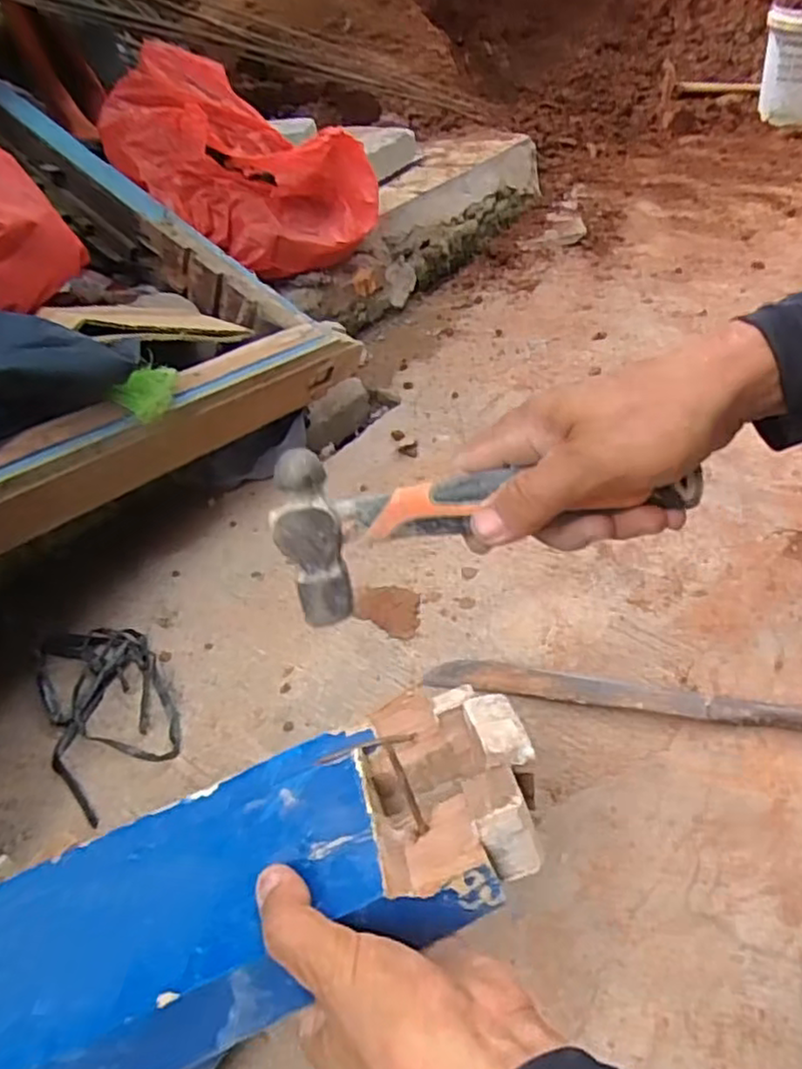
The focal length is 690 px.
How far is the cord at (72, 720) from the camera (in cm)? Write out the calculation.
Opposite edges: (95, 629), (95, 830)
True span ≈ 21.1 cm
Span in pixels = 830 − 629 = 201 px
Depth = focal length × true span ÷ span in pixels = 690 × 21.1 ÷ 201 = 72.4 cm
